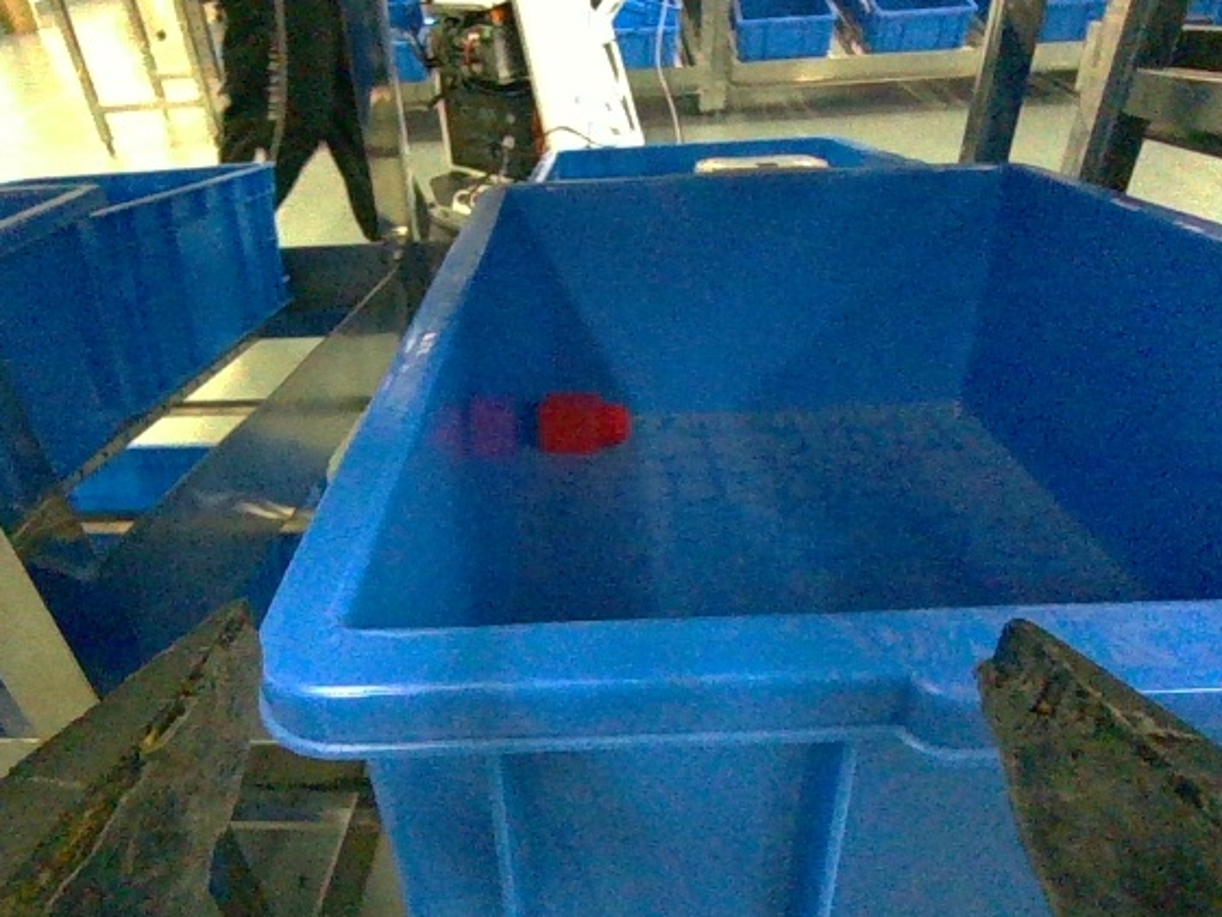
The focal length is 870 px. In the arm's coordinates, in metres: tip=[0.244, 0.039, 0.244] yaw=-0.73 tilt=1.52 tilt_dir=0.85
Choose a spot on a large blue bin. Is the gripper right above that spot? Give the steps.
Large blue bin: at (704, 661)
Spot straight below the gripper: below the image
Gap right in the image ≈ 0.015 m
Gap up in the image ≈ 0.037 m
Image right, in the arm's axes = (cos(yaw), sin(yaw)) = (cos(-0.73), sin(-0.73)) = (0.745, -0.667)
Image up, in the arm's axes = (-sin(yaw), cos(yaw)) = (0.667, 0.745)
Move = gap right × image right + gap up × image up = 0.015 × (0.745, -0.667) + 0.037 × (0.667, 0.745) = (0.036, 0.018) m
Target = tip + move = (0.244, 0.039) + (0.036, 0.018) = (0.280, 0.057) m
Distance to move = √(0.036² + 0.018²) = 0.040 m
Lined up (within 0.02 m)? 0.040 ≥ 0.02, so no
